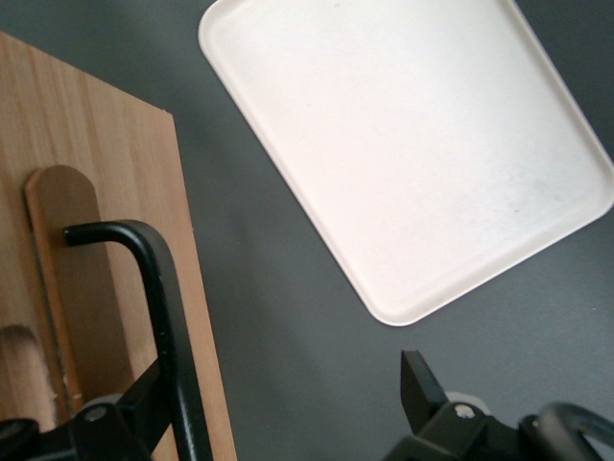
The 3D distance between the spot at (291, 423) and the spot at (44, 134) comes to 15.5 in.
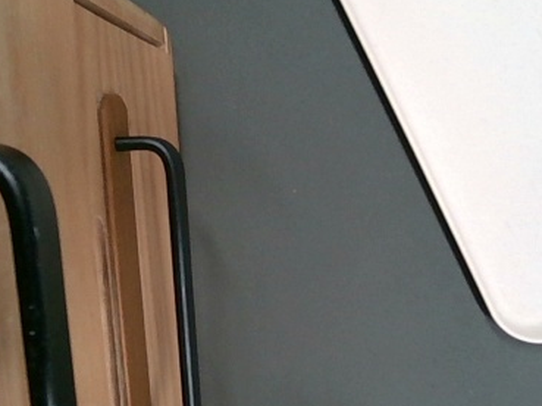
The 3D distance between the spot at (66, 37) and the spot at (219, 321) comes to 10.0 in.
